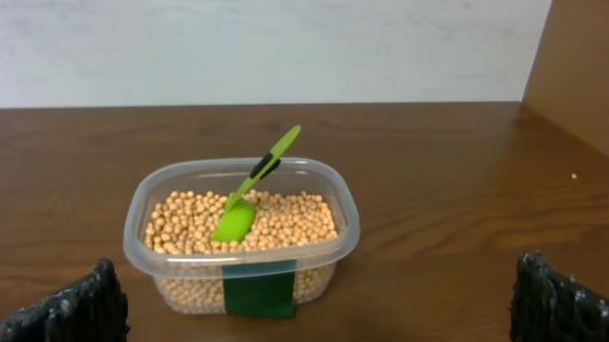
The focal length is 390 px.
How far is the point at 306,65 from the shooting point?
59.7 centimetres

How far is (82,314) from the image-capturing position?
81 mm

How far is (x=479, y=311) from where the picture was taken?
29.6 cm

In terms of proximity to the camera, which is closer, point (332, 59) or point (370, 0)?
point (370, 0)

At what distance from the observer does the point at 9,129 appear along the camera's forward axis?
0.52 metres

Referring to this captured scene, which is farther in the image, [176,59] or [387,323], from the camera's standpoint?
[176,59]

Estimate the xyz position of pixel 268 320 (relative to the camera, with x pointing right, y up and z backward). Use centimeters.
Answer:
(-2.6, -10.8, -28.5)

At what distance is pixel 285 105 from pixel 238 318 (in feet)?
1.29

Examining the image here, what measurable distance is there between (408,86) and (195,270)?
0.51 metres

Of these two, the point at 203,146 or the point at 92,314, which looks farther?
the point at 203,146

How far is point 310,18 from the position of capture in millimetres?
559

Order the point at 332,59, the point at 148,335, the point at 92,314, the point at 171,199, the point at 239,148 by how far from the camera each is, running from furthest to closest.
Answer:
the point at 332,59, the point at 239,148, the point at 171,199, the point at 148,335, the point at 92,314

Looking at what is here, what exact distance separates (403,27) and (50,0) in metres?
0.48

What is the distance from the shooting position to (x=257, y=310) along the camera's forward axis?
28.3 centimetres

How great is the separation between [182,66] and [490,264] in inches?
18.56

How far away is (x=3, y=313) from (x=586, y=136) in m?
0.69

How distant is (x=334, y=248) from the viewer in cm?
25.1

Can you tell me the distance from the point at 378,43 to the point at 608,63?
0.31 metres

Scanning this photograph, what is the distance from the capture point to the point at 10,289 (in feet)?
0.99

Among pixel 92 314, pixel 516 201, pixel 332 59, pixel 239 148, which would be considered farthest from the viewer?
pixel 332 59

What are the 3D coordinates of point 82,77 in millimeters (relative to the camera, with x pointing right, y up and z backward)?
(-314, 132, -553)

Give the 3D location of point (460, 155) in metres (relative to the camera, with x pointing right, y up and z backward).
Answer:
(0.199, 0.019, -0.496)

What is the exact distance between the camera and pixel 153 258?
23.6 cm
